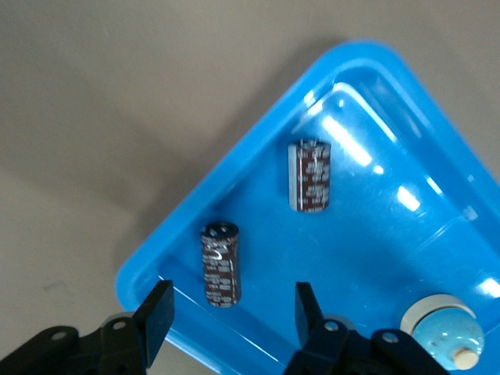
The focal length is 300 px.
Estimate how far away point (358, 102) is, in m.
0.215
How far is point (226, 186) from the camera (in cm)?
20.4
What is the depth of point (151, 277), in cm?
24.1
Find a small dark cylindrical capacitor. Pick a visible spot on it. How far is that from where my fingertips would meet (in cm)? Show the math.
Where the fingertips would meet: pixel (233, 305), depth ~ 16.4 cm
Small dark cylindrical capacitor: pixel (219, 236), depth ~ 22.1 cm
Forward = object depth - fingertip depth = 22.1 - 16.4 = 5.7 cm
Right of the fingertips ~ -1.3 cm
Down from the fingertips ~ -2.9 cm
Distance = sqrt(forward**2 + right**2 + down**2) = sqrt(5.7**2 + (-1.3)**2 + (-2.9)**2) = 6.5 cm
